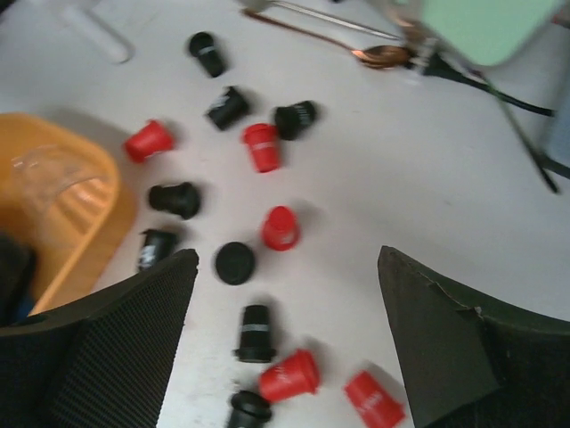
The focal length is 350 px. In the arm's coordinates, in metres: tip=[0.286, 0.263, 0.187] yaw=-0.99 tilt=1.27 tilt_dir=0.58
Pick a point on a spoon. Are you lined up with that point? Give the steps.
Spoon: pixel (378, 57)
Going straight down, the gripper lands at: (287, 312)
Error right in the picture ≈ 0.104 m
Error up in the picture ≈ 0.274 m
Picture right, in the arm's axes = (cos(yaw), sin(yaw)) = (cos(-0.99), sin(-0.99)) = (0.549, -0.836)
Picture up, in the arm's axes = (-sin(yaw), cos(yaw)) = (0.836, 0.549)
Move = error right · picture right + error up · picture up = 0.104 · (0.549, -0.836) + 0.274 · (0.836, 0.549) = (0.286, 0.063) m
New position = tip + move = (0.286, 0.263) + (0.286, 0.063) = (0.572, 0.326) m
Length of the move = √(0.286² + 0.063²) = 0.293 m
Lined up (within 0.02 m)? 0.293 ≥ 0.02, so no
